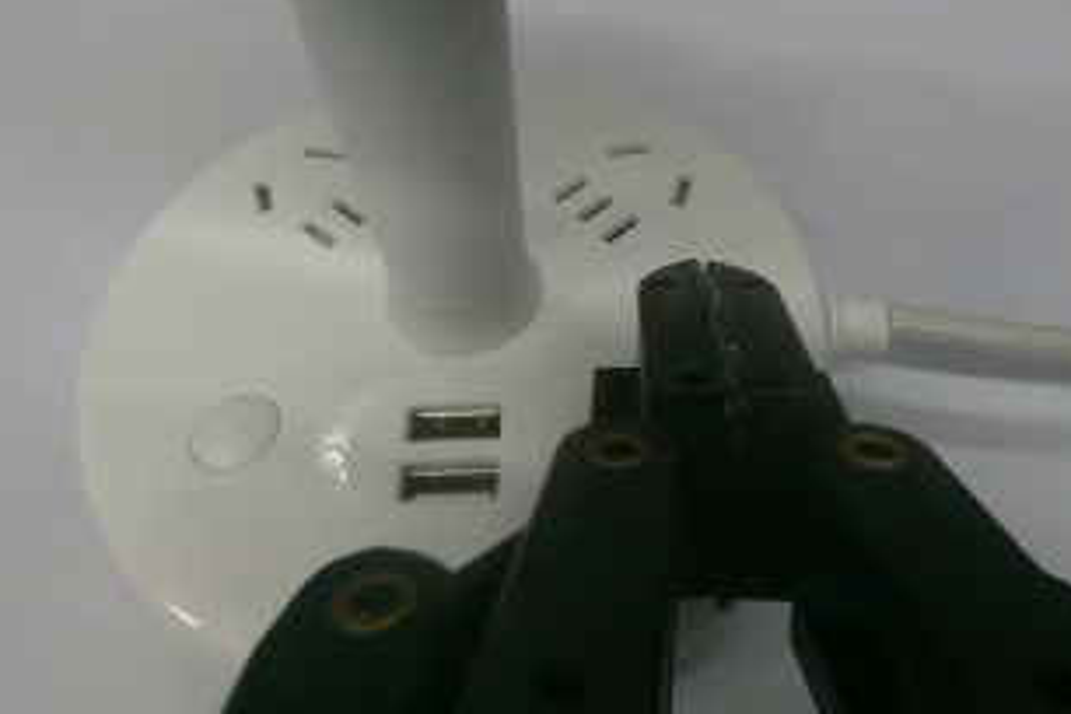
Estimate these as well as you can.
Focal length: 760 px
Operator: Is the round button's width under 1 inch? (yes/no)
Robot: yes
